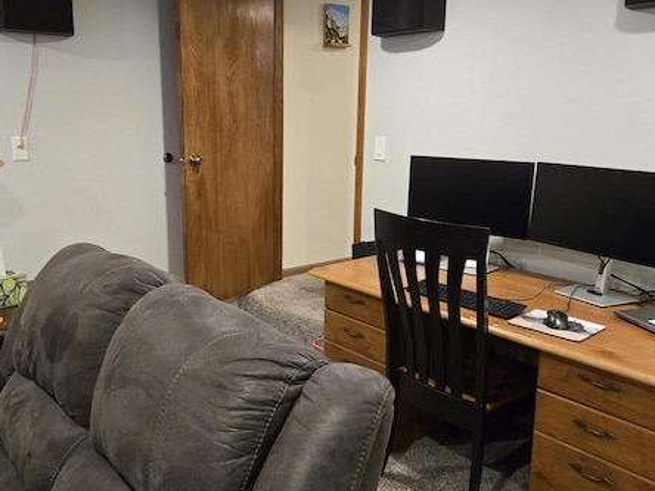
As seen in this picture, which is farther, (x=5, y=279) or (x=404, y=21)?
(x=404, y=21)

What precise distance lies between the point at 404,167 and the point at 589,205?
1.16m

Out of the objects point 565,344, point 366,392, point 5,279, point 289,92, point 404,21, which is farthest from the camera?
point 289,92

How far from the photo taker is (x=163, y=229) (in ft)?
13.3

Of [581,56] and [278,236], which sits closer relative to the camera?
[581,56]

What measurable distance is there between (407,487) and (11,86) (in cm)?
271

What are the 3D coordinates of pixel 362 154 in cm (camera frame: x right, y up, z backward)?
(19, 50, -365)

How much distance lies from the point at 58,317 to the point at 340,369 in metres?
0.95

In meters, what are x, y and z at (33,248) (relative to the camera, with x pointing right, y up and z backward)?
(-1.62, -0.02, -3.51)

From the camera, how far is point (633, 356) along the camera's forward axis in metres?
1.95

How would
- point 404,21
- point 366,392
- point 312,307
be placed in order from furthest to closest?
point 312,307
point 404,21
point 366,392

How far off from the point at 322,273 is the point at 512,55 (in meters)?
1.26

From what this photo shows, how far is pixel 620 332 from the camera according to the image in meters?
2.15

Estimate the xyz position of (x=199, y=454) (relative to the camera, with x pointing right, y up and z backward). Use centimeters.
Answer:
(-23, -38, -117)

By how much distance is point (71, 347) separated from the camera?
5.50 ft

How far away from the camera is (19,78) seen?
3313 mm

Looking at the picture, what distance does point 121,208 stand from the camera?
3.84 metres

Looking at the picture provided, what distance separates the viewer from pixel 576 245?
8.24 ft

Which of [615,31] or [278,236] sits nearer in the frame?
[615,31]

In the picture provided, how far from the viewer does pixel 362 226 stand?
371 cm

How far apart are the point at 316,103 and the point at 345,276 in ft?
7.80

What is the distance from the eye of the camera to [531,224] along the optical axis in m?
2.68

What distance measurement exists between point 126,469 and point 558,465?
4.57 ft
